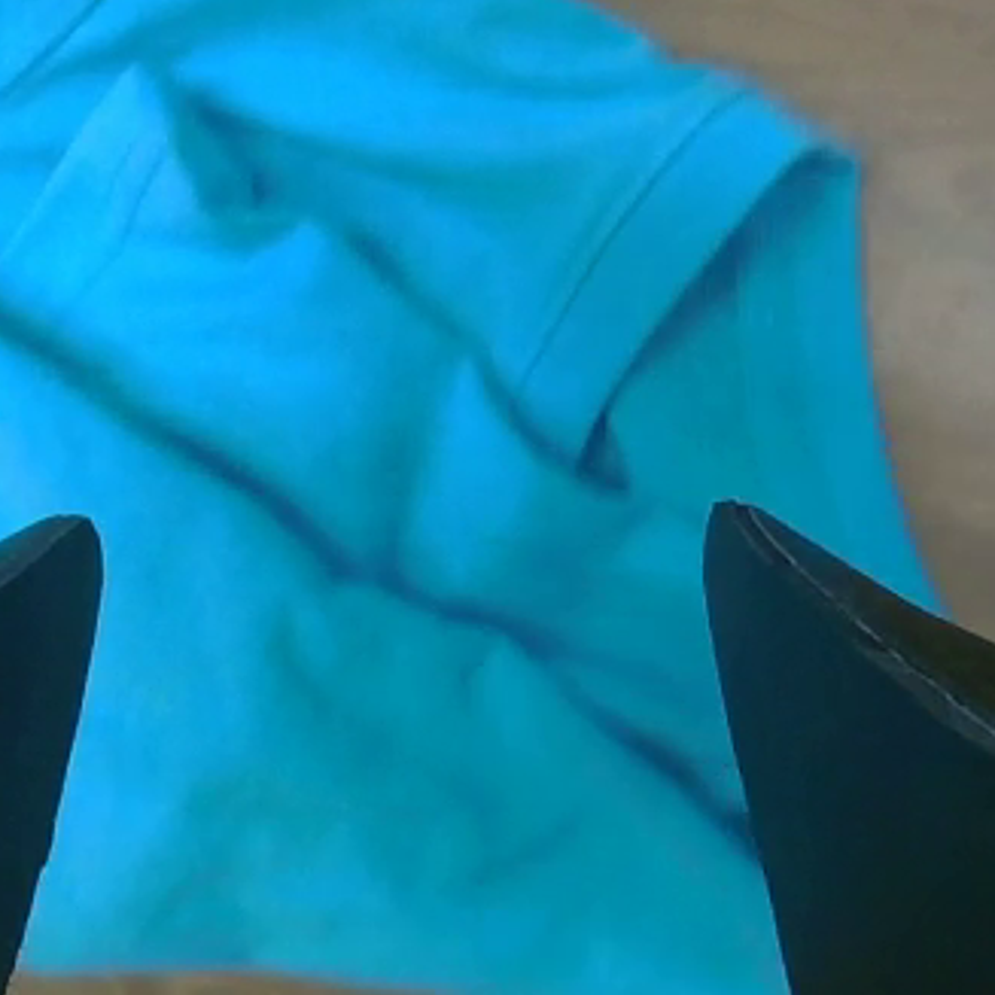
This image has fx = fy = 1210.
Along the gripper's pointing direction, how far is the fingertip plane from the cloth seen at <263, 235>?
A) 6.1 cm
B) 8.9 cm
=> B) 8.9 cm
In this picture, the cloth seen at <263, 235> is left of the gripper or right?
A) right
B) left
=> B) left
